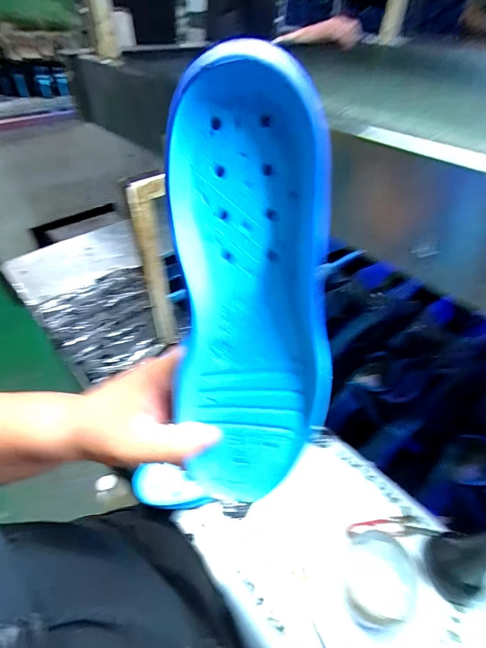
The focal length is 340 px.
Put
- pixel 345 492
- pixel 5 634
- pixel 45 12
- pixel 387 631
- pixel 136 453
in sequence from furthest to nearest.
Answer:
1. pixel 45 12
2. pixel 345 492
3. pixel 387 631
4. pixel 136 453
5. pixel 5 634

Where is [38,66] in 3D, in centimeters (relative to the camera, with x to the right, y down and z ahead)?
(-94.1, -118.5, 154.8)

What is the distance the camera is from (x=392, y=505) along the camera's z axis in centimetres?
44.9

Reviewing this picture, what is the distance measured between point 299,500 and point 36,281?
76.3 centimetres

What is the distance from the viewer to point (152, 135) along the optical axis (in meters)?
0.560

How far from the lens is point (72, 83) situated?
53.1 cm

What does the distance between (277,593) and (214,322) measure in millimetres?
359

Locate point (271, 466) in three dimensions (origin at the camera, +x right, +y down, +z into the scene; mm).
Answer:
(21, 101, 239)

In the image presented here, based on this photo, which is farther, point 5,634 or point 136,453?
point 136,453

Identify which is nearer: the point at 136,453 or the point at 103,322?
the point at 136,453

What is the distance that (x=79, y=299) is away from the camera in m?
0.757

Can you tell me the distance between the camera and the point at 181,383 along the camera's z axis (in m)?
0.225

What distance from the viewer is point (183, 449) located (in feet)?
0.724

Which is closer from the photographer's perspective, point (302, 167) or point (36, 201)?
point (302, 167)

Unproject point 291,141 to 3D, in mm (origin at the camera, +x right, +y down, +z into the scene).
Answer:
(23, -86, 158)

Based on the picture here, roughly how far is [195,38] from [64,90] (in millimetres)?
1442

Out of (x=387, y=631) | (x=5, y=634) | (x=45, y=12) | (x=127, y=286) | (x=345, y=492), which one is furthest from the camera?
(x=45, y=12)

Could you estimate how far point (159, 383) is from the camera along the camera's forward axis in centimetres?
23.0

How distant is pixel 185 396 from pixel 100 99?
1.753 feet

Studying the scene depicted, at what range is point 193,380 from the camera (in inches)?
8.80

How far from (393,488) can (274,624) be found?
223mm

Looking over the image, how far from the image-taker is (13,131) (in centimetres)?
137.8

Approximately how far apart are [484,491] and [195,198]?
57.5 centimetres
